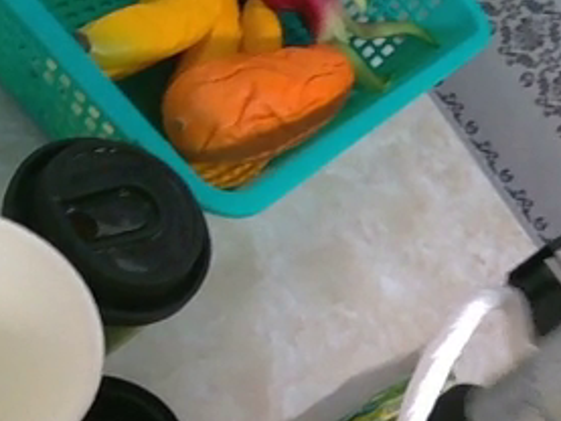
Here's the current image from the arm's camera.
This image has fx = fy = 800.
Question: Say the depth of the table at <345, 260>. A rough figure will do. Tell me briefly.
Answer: From the viewpoint of this photo, the table at <345, 260> is 0.57 m away.

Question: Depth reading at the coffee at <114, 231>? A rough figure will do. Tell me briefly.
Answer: The distance from the camera to the coffee at <114, 231> is 0.34 m.

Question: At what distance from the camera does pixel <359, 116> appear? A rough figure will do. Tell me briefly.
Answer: Pixel <359, 116> lies at roughly 0.49 m from the camera.

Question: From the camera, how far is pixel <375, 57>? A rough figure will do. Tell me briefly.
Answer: In camera coordinates, pixel <375, 57> has a depth of 0.64 m.

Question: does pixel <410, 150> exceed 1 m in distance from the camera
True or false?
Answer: False.

